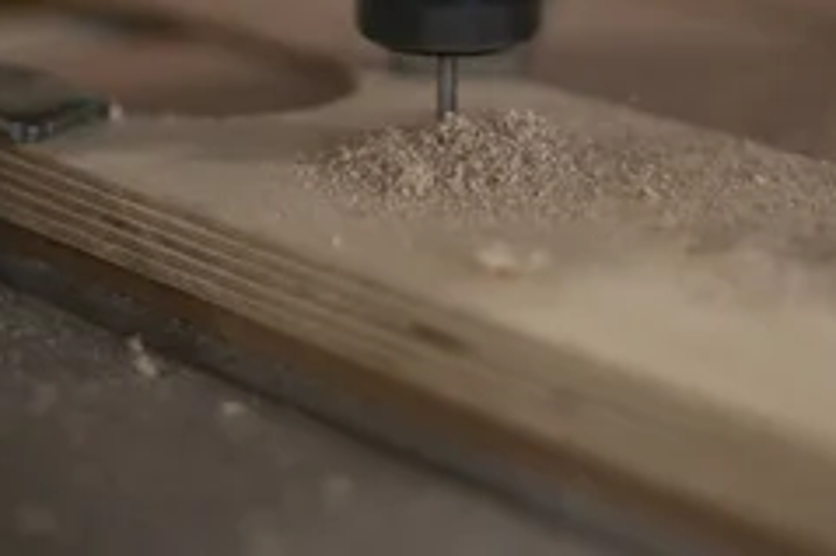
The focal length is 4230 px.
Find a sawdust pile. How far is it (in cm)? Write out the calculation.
Position in the image: (554, 173)
Opposite edges: (309, 166), (802, 183)
Size in pixels = √((802 − 309)² + (183 − 166)²) = 493 px
Real size ≈ 8.5 cm
Depth = focal length × real size / size in pixels = 4230 × 8.5 / 493 = 72.9 cm
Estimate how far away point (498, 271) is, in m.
0.676
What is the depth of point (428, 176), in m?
0.723
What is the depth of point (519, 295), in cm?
66.7
